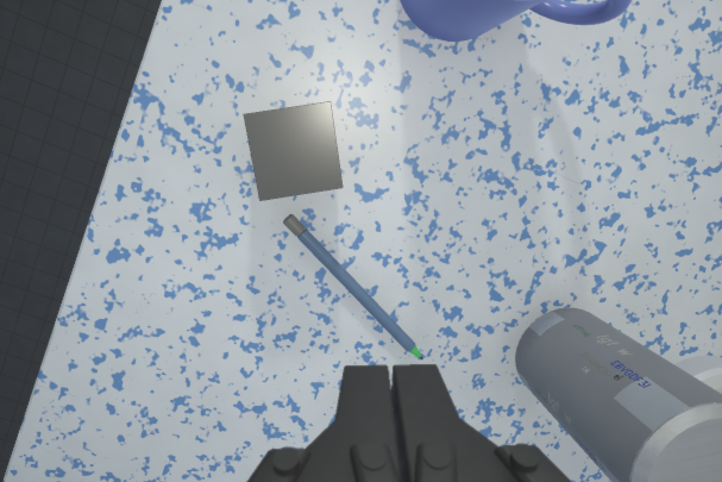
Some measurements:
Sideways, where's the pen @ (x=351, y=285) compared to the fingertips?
left 4 mm
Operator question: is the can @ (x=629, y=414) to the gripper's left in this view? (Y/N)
N
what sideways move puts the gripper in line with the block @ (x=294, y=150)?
left 34 mm
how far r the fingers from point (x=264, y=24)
~222 mm
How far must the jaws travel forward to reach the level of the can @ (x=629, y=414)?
~70 mm
